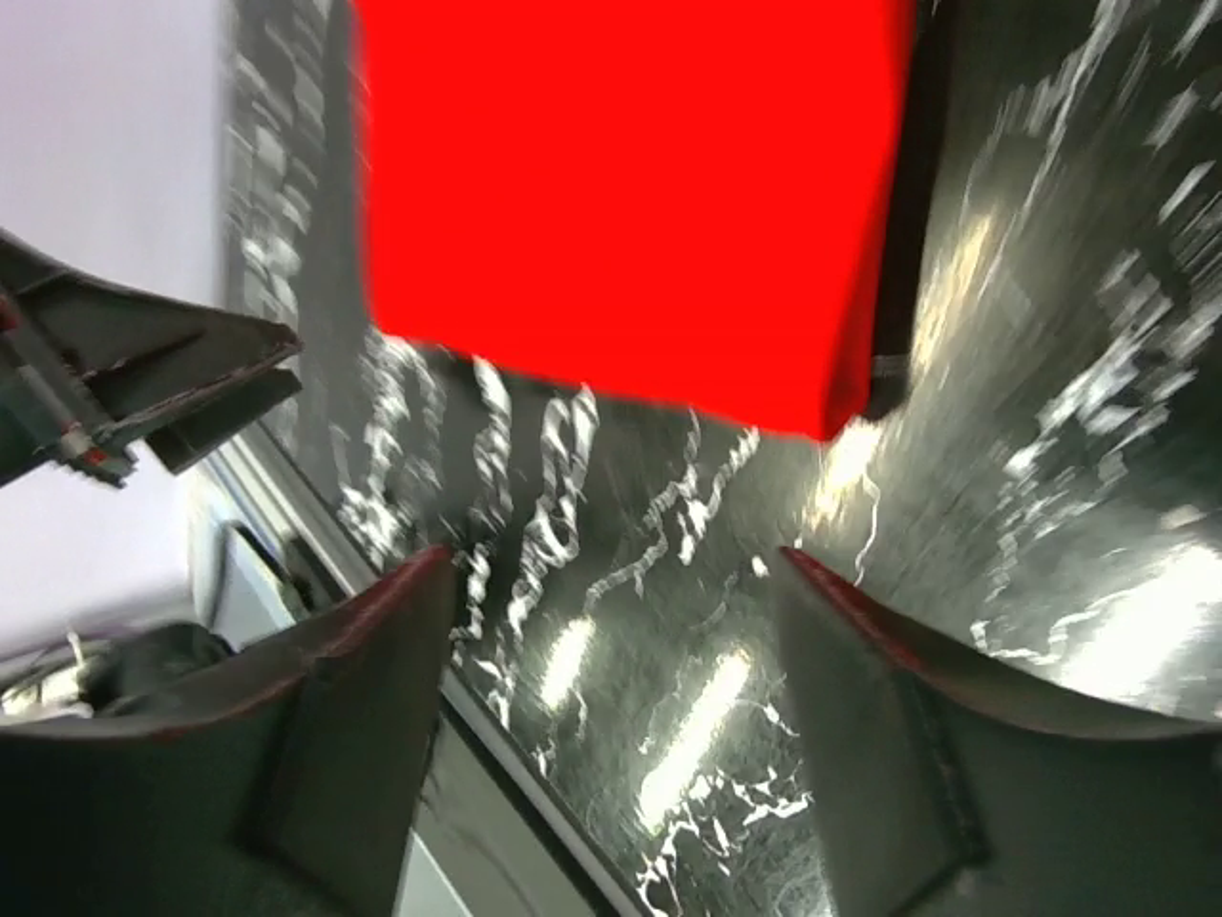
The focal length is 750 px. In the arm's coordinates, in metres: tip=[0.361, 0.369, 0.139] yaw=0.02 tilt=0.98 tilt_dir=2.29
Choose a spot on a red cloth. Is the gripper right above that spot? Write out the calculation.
Red cloth: pixel (625, 199)
Where the gripper would land: (871, 478)
Offset right in the image ≈ -0.083 m
Offset up in the image ≈ 0.090 m
Image right, in the arm's axes = (cos(yaw), sin(yaw)) = (cos(0.02), sin(0.02)) = (1.000, 0.020)
Image up, in the arm's axes = (-sin(yaw), cos(yaw)) = (-0.020, 1.000)
Move = offset right × image right + offset up × image up = -0.083 × (1.000, 0.020) + 0.090 × (-0.020, 1.000) = (-0.085, 0.088) m
Target = tip + move = (0.361, 0.369) + (-0.085, 0.088) = (0.276, 0.457) m
Length of the move = √((-0.085)² + 0.088²) = 0.122 m
Lined up (within 0.02 m)? 0.122 ≥ 0.02, so no
